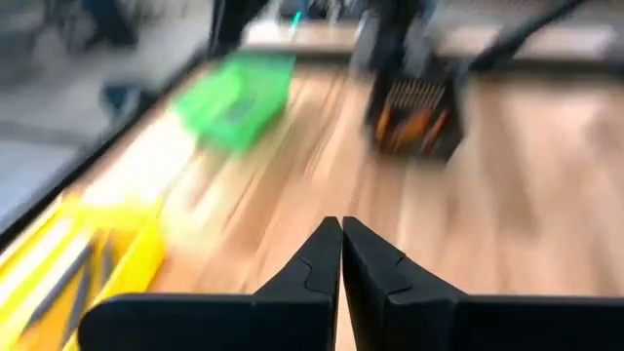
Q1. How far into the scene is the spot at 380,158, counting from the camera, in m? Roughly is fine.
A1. 0.39

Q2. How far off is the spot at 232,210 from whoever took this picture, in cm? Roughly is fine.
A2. 36

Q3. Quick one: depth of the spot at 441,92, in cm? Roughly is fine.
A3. 44

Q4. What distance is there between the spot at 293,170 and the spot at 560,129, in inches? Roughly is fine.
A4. 14

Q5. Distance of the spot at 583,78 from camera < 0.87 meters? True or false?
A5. true

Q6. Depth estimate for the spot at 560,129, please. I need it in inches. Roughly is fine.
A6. 16

